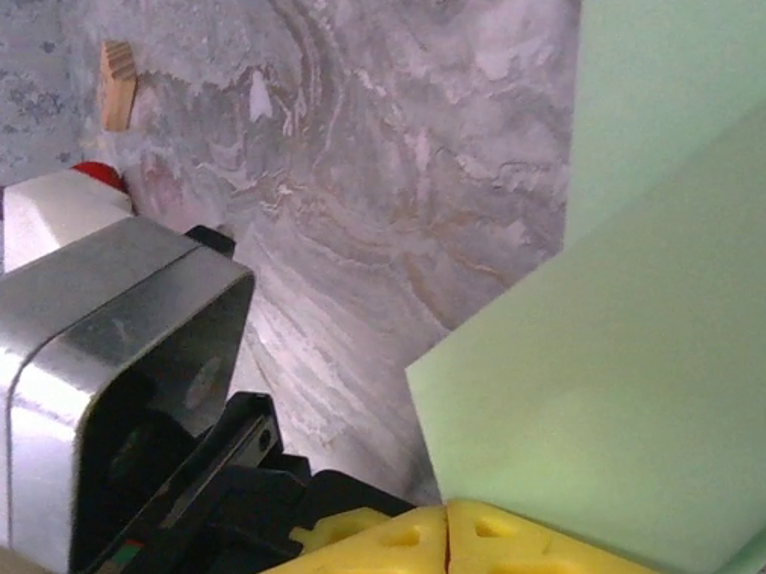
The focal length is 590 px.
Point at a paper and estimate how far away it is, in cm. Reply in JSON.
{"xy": [657, 394], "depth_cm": 7.6}
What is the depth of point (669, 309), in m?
0.076
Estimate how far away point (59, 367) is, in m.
0.069
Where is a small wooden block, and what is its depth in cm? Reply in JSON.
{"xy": [118, 76], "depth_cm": 36.3}
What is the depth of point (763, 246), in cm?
7.2
